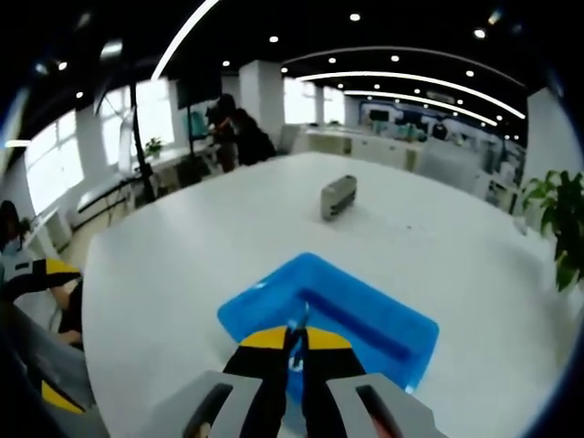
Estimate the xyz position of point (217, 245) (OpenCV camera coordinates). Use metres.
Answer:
(-0.138, 0.026, 0.328)

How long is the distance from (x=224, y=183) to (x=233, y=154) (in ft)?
5.960

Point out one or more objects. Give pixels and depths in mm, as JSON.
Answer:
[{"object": "white table", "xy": [183, 247], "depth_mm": 323}, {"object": "blue container", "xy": [338, 315], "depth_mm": 201}]

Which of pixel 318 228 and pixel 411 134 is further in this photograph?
pixel 411 134

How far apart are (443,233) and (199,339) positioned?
19.22 inches

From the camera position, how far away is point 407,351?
0.486ft

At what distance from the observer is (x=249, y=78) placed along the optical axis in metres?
2.696

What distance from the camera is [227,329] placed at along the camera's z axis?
14.0 cm

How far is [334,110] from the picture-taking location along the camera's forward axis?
16.308ft

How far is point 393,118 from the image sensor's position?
3.604 m

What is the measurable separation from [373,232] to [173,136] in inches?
166.29

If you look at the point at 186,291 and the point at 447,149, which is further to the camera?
the point at 447,149

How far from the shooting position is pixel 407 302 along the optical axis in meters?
0.212

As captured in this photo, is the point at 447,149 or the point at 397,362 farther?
the point at 447,149

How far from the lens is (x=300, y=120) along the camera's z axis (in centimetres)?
441.9

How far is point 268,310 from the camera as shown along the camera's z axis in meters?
0.201

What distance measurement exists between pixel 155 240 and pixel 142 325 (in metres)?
0.223

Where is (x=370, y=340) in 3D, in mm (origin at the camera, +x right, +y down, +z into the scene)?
(81, 116, 171)
